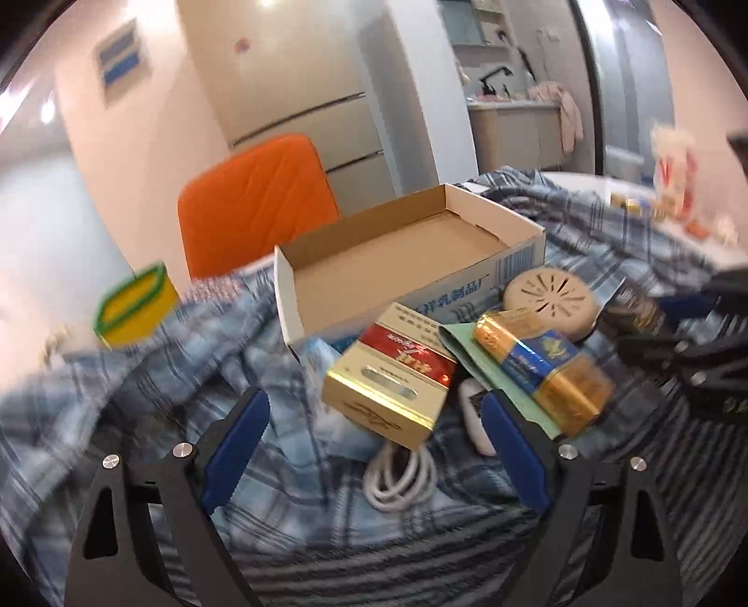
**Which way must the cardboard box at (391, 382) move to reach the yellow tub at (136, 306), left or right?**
left

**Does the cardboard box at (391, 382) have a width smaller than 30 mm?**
no

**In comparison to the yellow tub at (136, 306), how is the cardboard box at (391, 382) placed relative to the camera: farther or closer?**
closer

